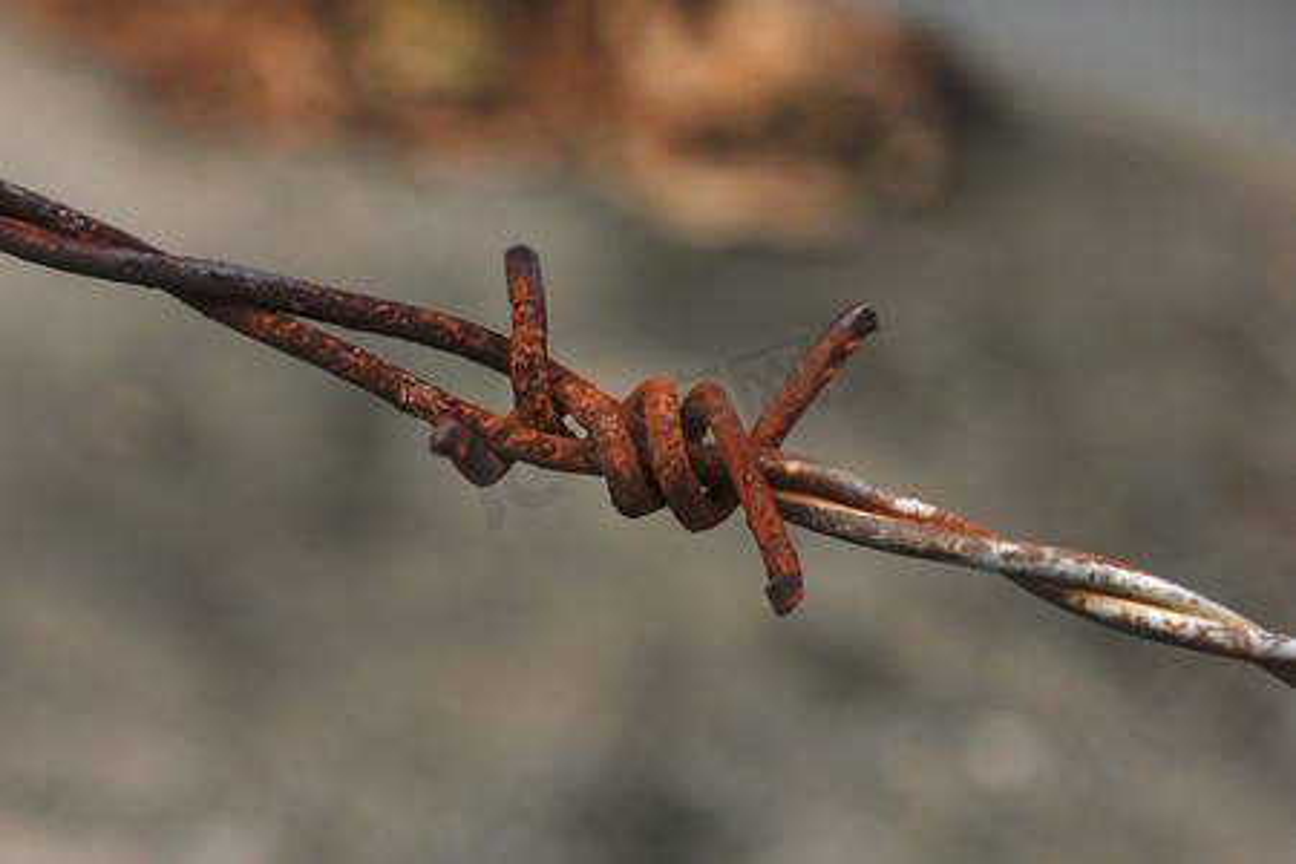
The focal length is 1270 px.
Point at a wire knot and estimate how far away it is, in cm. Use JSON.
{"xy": [660, 430], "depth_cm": 8.6}
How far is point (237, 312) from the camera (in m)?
0.093
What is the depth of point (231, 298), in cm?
9.3
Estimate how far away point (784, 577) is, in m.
0.081
